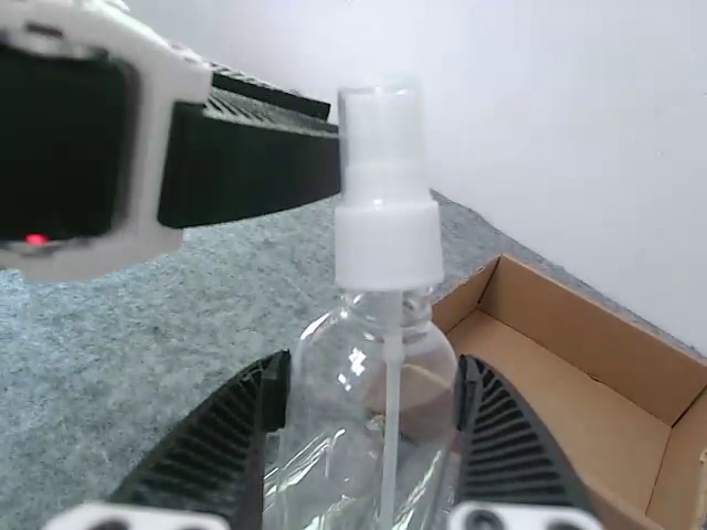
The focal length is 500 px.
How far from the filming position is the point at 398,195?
119mm

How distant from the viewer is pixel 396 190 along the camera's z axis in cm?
11.9

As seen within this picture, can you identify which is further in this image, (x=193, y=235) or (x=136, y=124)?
(x=193, y=235)

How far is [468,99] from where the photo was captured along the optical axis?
1.849 feet

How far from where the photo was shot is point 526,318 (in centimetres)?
38.3

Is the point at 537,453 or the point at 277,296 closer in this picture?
the point at 537,453

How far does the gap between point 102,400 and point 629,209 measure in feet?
1.523

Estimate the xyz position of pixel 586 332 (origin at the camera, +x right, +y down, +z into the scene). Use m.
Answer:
(0.158, 0.048, 0.356)

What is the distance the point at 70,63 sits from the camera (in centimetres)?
8.0

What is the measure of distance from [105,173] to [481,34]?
52.4cm

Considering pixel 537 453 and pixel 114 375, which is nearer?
pixel 537 453

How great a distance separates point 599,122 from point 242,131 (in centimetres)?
46.0

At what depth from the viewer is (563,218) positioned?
52.8cm

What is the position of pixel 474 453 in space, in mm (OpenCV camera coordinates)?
(21, 36, 97)

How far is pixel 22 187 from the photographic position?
84 mm

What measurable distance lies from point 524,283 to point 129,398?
274mm

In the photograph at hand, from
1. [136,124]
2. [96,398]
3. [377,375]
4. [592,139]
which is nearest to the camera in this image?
[136,124]

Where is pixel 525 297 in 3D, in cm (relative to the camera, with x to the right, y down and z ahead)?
(12.2, 2.4, 37.8)

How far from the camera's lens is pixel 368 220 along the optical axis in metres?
0.117

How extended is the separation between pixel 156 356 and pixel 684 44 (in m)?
0.465

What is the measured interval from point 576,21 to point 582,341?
299mm

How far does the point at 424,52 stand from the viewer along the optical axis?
58.4 centimetres

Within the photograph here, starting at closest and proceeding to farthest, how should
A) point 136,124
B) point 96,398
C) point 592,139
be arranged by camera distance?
1. point 136,124
2. point 96,398
3. point 592,139
